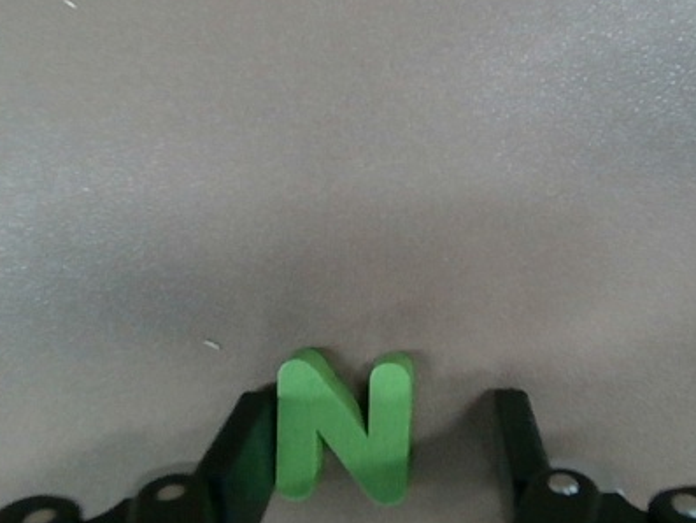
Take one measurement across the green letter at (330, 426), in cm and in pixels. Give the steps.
Actual span ≈ 2.8 cm
Edge pixels: (277, 424), (409, 429)
Span in the image = sqrt((409 - 277)^2 + (429 - 424)^2) = 132 px
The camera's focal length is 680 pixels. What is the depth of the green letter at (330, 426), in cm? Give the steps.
Depth = focal length * actual span / span in the image = 680 * 2.8 / 132 = 14.4 cm
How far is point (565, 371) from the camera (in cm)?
15.5
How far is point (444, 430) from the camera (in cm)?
15.6
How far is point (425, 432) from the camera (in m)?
0.16
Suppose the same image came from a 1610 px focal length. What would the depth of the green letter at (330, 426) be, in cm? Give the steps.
Depth = focal length * actual span / span in the image = 1610 * 2.8 / 132 = 34.2 cm
